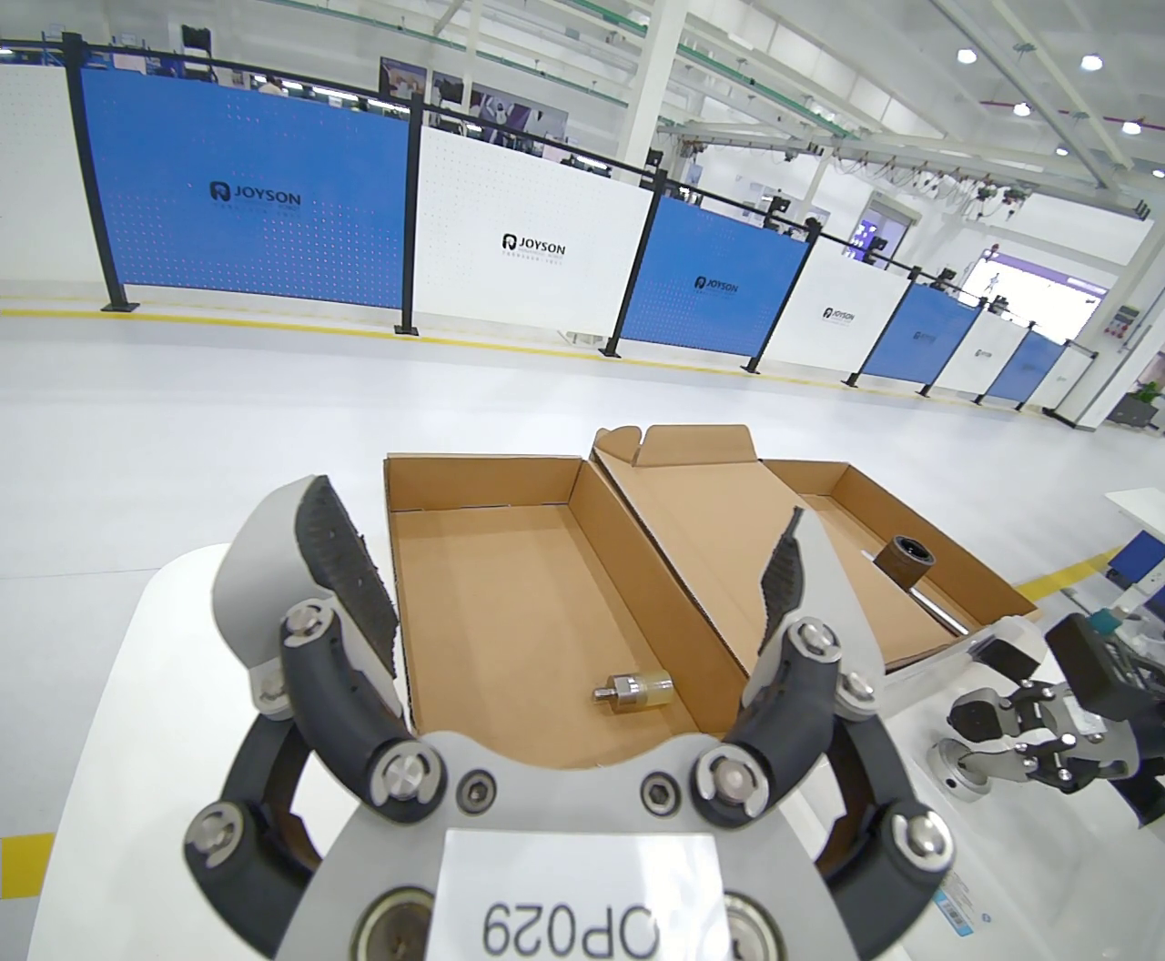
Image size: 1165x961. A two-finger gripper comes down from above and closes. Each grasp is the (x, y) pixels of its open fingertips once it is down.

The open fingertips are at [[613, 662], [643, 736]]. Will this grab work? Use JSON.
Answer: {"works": true}

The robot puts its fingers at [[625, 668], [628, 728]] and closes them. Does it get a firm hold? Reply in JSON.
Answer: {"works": true}

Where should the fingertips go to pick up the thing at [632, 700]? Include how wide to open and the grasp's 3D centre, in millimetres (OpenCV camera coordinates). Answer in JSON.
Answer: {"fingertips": [[623, 670], [641, 723]], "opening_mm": 42, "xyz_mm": [52, 159, 334]}

